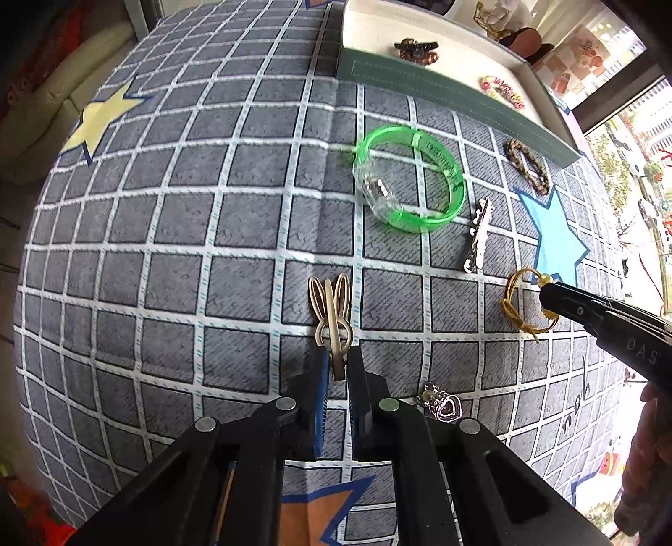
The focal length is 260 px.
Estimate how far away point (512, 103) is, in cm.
20.1
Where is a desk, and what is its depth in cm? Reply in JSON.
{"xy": [167, 234], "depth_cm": 13.0}
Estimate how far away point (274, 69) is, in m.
0.160
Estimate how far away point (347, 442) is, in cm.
12.9
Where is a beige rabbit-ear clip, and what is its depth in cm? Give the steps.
Location: (331, 313)
Edge pixels: (328, 279), (338, 380)
Apparent size = √((338 - 328)² + (380 - 279)²) = 101 px
Physical size ≈ 5.3 cm
Distance = focal length · physical size / apparent size = 260 · 5.3 / 101 = 13.6 cm
